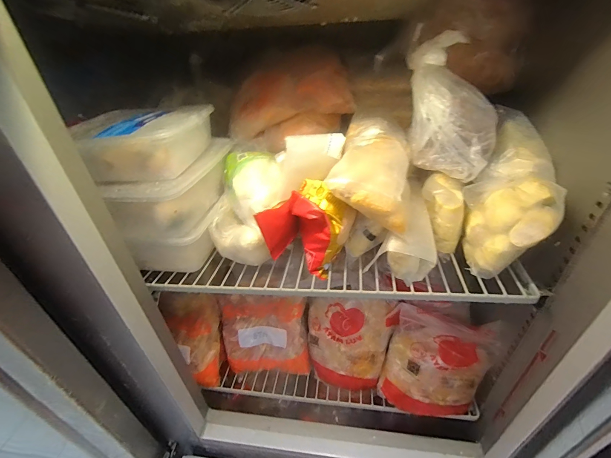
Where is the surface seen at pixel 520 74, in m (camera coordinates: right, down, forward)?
(0.300, -0.216, 0.423)

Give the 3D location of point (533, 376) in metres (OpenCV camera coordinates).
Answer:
(0.285, 0.184, 0.378)

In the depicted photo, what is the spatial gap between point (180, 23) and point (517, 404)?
2.243ft

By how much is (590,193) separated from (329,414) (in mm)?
646

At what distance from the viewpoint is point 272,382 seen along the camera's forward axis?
58.2cm

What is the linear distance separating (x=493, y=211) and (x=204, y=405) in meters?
0.589

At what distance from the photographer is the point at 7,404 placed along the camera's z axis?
1359 mm

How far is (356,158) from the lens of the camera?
34.8 cm

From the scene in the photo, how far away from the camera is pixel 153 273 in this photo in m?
0.437

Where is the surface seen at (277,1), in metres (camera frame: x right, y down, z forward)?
(-0.031, -0.252, 0.334)

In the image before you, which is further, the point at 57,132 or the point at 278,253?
the point at 278,253

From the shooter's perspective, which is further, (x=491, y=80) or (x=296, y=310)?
(x=296, y=310)

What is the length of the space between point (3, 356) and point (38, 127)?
178.6cm

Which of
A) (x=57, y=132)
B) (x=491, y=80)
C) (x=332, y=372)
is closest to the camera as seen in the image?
(x=57, y=132)

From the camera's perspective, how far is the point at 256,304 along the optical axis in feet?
1.827

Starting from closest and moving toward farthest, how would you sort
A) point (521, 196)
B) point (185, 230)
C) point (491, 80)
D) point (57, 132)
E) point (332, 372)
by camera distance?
point (57, 132) < point (521, 196) < point (185, 230) < point (491, 80) < point (332, 372)

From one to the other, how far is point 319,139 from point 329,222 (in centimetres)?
10.7

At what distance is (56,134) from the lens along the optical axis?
0.885 feet

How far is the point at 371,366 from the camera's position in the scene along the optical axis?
1.687 ft

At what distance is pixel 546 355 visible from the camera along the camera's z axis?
0.358 meters

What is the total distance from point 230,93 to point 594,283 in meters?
0.622

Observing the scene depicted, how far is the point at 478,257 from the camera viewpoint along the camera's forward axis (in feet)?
1.180

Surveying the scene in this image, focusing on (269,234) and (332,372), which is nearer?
(269,234)
